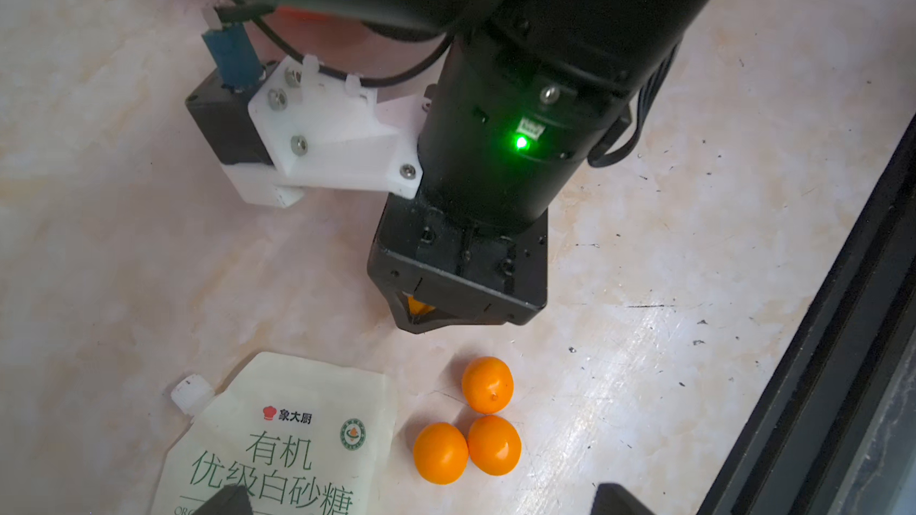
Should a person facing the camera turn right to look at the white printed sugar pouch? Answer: yes
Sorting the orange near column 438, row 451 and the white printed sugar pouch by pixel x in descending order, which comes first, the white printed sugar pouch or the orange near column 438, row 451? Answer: the orange
